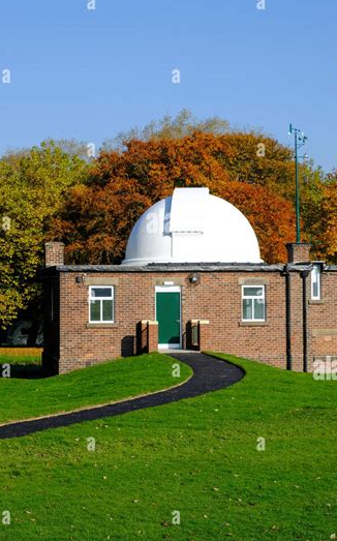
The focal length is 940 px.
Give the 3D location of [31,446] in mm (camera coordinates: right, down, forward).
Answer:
(-2474, 3174, 17094)

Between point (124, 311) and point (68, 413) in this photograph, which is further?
point (124, 311)

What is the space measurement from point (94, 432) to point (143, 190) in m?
36.9

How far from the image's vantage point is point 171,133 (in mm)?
76779

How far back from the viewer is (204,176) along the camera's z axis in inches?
2164

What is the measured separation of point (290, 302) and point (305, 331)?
1354mm

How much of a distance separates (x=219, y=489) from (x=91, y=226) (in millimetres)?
41073

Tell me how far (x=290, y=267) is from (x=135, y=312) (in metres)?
6.32

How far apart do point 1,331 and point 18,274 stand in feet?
44.8

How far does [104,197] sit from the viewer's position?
53.9m

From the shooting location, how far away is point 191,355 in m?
34.1

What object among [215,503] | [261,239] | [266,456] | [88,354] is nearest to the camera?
[215,503]

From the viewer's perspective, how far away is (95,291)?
119 feet

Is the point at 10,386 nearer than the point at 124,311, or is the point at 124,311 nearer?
the point at 10,386

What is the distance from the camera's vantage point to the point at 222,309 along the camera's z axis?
36.8 m

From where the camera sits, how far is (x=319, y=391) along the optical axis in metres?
26.1

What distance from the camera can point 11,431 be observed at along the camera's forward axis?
18.9 metres

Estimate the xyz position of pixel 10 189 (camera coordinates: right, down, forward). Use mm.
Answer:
(-10304, -5272, 61494)

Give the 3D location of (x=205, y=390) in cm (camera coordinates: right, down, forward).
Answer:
(97, 316, 2491)

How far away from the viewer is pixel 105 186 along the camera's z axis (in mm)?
55160

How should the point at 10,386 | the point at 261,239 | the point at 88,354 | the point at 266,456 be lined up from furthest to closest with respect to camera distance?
the point at 261,239
the point at 88,354
the point at 10,386
the point at 266,456

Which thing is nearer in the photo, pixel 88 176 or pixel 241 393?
pixel 241 393

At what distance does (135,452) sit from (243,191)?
131 ft
